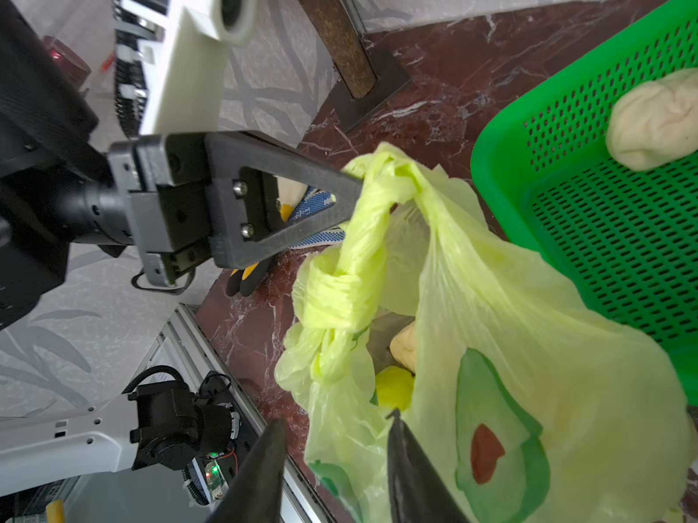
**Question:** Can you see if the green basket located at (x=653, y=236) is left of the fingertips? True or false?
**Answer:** false

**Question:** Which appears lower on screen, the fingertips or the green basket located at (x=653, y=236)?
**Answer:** the fingertips

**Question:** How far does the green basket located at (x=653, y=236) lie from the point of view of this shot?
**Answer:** 270 mm

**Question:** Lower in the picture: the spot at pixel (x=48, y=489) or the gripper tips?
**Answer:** the spot at pixel (x=48, y=489)

